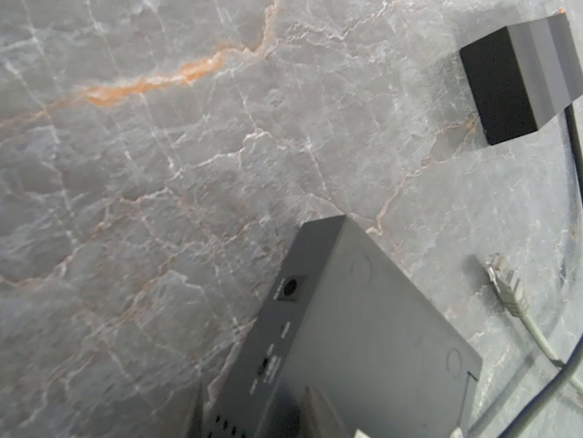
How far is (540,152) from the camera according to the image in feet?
1.053

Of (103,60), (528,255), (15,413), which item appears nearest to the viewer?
(15,413)

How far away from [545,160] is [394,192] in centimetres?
21.6

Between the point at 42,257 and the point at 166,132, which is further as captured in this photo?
the point at 166,132

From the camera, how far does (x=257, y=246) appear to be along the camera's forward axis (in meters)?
0.127

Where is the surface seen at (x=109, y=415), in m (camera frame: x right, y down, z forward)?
(-0.051, 0.051, 0.089)

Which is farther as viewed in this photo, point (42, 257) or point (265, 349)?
point (265, 349)

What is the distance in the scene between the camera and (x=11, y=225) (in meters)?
0.079

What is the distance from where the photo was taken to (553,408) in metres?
0.268

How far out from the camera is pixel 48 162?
3.40 inches

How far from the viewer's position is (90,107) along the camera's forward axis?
0.311 feet

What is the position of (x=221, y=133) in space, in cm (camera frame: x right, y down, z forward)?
(-2.6, -3.0, 12.3)

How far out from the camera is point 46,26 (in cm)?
9.0

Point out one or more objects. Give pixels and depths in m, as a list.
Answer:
- switch (372, 327): 0.118 m

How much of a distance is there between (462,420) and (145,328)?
0.417 ft

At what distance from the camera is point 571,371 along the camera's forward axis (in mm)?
253

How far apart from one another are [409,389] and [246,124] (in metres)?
0.107
